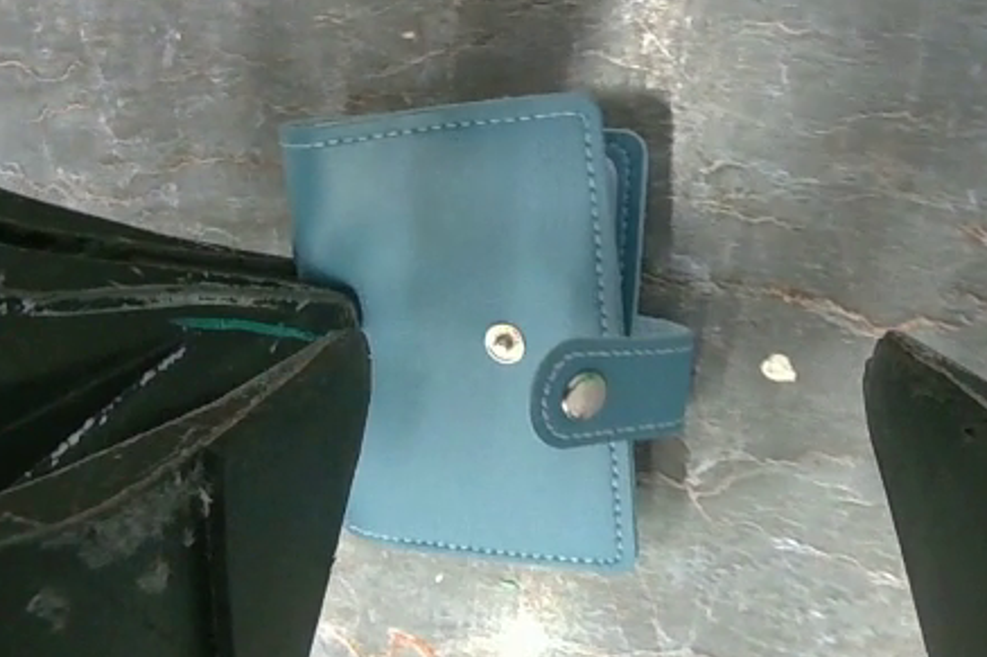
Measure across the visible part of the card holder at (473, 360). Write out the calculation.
Actual span ≈ 10.0 cm
Edge pixels: (468, 104), (527, 561)
Span in the image = √((527 - 468)² + (561 - 104)²) = 461 px
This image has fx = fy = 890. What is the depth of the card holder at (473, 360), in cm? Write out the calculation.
Distance from the camera = focal length × actual span / span in the image = 890 × 10.0 / 461 = 19.3 cm
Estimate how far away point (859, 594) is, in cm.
19.3
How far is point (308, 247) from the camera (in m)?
0.190
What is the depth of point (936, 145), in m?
0.170
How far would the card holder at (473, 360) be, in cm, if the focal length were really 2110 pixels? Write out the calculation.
Distance from the camera = focal length × actual span / span in the image = 2110 × 10.0 / 461 = 45.8 cm
